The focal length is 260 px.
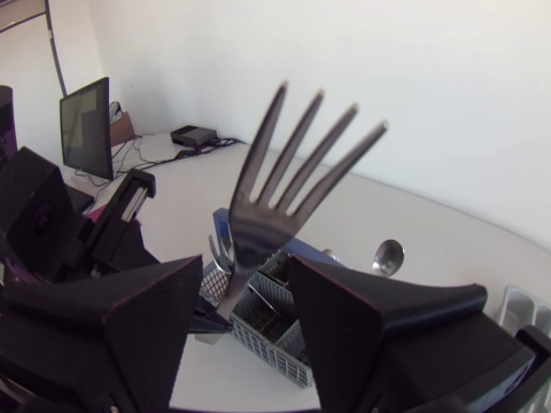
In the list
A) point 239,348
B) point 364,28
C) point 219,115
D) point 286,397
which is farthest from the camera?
point 219,115

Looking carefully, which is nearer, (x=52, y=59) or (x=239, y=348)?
(x=239, y=348)

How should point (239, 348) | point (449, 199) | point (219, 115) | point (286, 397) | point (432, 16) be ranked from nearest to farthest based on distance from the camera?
1. point (286, 397)
2. point (239, 348)
3. point (432, 16)
4. point (449, 199)
5. point (219, 115)

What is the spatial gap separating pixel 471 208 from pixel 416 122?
0.272 metres

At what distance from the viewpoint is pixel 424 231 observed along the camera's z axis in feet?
1.720

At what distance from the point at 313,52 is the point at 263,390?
71.0 centimetres

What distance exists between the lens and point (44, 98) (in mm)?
637

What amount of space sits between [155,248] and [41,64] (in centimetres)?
90.0

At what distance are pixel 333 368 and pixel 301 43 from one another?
2.356ft

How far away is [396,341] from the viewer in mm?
44

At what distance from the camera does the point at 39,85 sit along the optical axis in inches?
24.16

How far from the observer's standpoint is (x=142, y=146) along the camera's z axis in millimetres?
838

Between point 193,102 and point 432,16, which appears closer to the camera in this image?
point 432,16

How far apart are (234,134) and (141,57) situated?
1.607 ft

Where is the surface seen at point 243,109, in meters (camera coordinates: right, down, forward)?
(-0.092, -0.292, 0.744)

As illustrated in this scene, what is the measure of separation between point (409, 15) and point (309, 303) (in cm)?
66.6

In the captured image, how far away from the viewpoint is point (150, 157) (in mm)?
773

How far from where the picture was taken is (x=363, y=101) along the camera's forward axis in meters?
0.595

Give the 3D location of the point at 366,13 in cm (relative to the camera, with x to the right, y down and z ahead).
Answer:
(24.0, -46.6, 48.3)

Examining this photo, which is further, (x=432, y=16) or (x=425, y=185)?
(x=425, y=185)

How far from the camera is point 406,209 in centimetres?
58.8

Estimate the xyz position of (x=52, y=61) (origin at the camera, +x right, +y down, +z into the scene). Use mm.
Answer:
(-836, -550, 598)

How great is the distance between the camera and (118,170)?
737 millimetres
